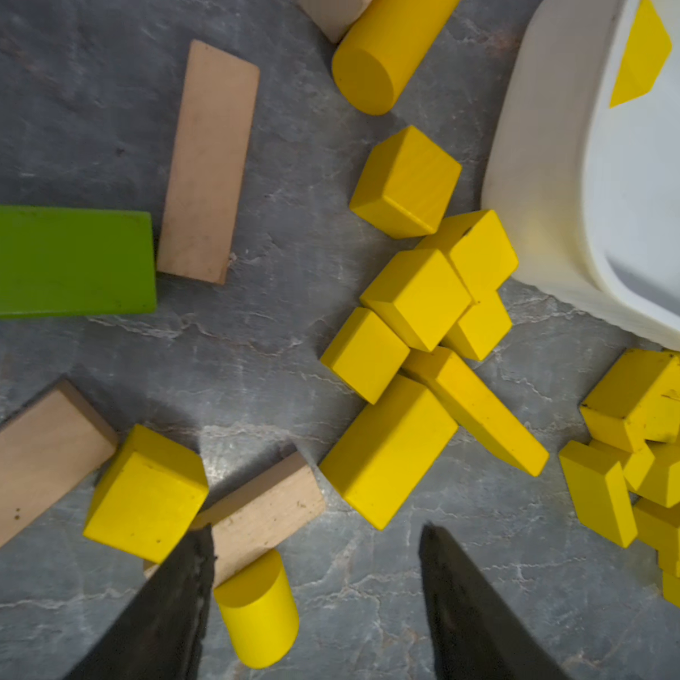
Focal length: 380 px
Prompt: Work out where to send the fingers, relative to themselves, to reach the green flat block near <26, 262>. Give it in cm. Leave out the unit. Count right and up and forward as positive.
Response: [-8.0, 5.6, 4.3]

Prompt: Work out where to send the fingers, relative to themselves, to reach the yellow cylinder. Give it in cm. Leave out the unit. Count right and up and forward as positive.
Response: [-1.9, -7.2, 2.6]

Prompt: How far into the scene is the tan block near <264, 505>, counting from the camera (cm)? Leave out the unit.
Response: 16.2

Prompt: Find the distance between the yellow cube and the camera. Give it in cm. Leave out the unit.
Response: 12.8

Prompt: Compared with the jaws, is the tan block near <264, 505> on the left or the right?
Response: left

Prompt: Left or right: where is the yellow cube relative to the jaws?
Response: left

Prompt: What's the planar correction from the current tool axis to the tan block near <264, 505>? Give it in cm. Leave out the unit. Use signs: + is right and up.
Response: [-1.8, -4.6]

